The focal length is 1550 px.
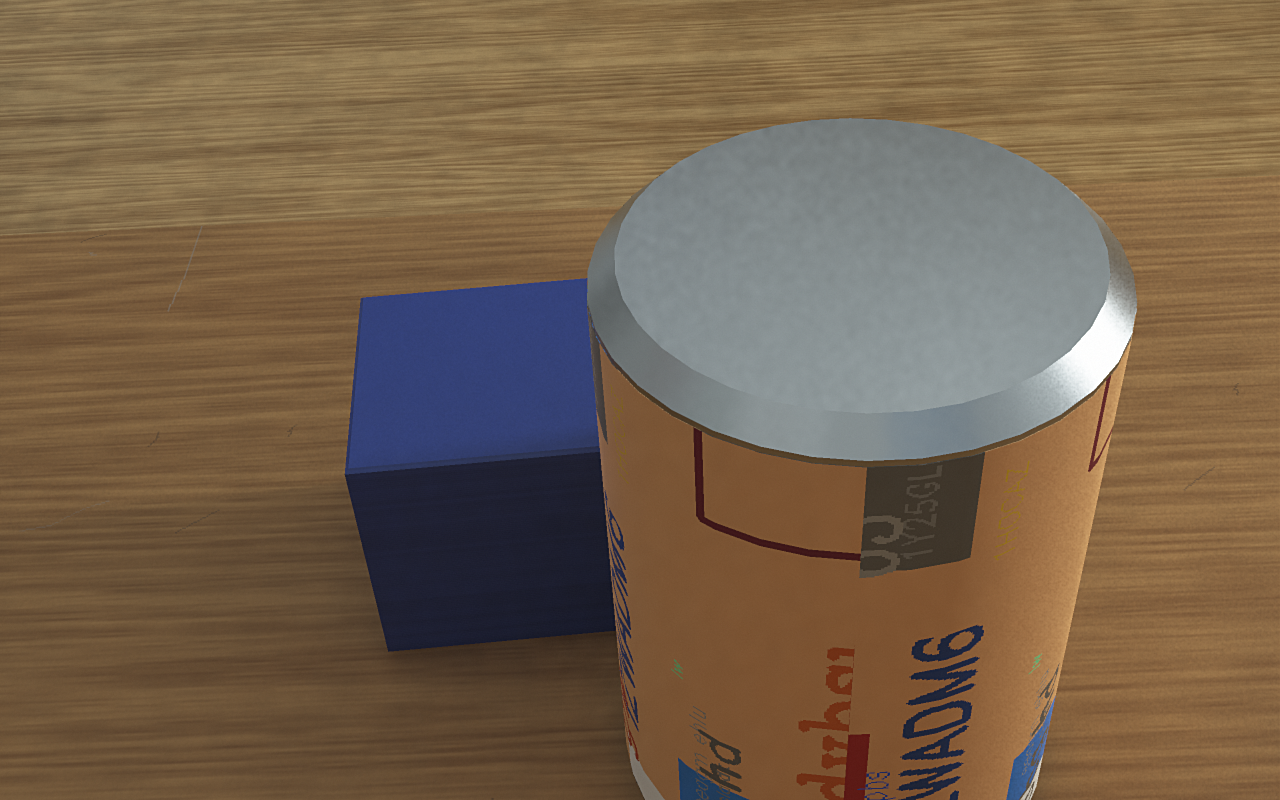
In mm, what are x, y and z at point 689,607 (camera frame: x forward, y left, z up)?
(216, -7, -29)

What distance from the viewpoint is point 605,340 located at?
202 millimetres

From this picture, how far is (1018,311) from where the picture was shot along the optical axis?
7.75 inches

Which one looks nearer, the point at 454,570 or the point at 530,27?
the point at 454,570

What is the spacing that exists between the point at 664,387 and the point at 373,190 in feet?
4.902

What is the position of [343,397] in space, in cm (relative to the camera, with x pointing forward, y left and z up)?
(35.9, 6.9, 0.1)

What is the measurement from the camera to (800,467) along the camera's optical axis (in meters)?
0.186

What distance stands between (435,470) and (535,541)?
0.026m

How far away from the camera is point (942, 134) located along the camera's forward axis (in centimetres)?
22.8

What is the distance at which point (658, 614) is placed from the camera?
224 millimetres

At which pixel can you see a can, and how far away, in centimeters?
(850, 459), 18.4 centimeters

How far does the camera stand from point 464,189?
64.42 inches

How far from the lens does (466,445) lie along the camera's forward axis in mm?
271

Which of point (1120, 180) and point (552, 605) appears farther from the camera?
point (1120, 180)

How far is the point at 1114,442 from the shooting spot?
13.20 inches

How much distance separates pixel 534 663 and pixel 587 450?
0.170ft

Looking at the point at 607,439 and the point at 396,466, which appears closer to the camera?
the point at 607,439

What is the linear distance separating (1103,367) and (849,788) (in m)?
0.076
